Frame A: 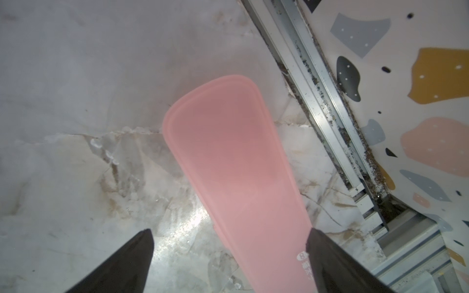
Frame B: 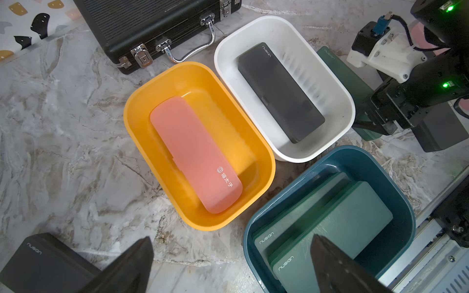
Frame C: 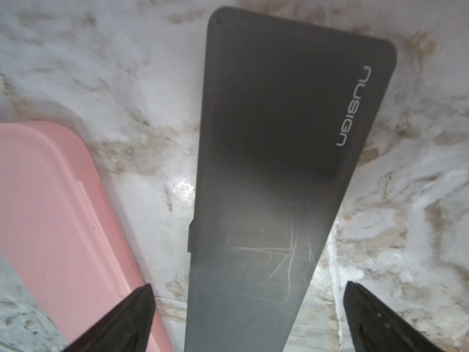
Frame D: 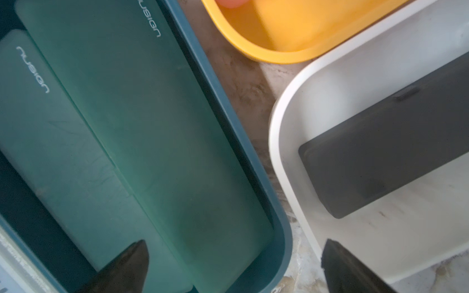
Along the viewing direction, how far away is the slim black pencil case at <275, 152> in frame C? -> Somewhere near 8.3 cm.
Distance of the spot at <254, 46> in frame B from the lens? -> Depth: 33.6 cm.
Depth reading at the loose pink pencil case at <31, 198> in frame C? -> Roughly 12.2 cm.
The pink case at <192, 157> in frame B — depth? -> Depth: 28.9 cm.
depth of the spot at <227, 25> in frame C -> 7.0 cm.
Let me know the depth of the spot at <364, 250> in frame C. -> Depth: 12.1 cm.
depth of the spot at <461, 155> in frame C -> 9.5 cm.
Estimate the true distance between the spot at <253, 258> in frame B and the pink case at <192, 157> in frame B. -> They're about 17.8 cm apart.
